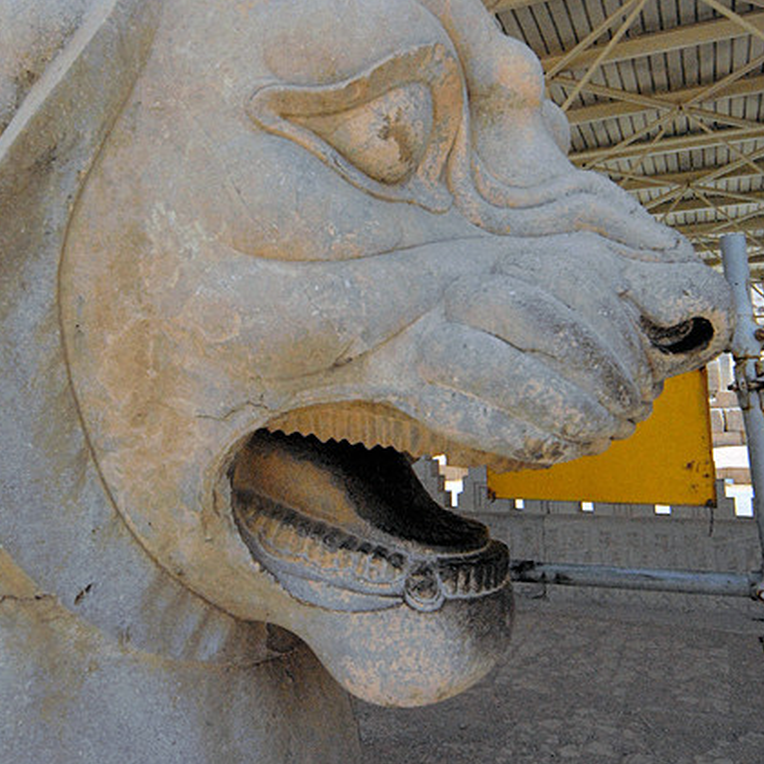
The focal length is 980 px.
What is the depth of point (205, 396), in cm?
154.2
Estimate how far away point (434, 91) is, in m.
1.648
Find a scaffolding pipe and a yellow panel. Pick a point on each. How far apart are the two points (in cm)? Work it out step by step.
Scaffolding pipe: at (637, 577), depth: about 305.8 cm
Yellow panel: at (636, 460), depth: about 392.9 cm
Gap in the image plane: about 32.6 cm
Depth gap = 392.9 - 305.8 = 87.1 cm
Straight-line distance = sqrt(gap in the image plane^2 + depth gap^2) = sqrt(32.6^2 + 87.1^2) = 93.0 cm
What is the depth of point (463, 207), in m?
1.713
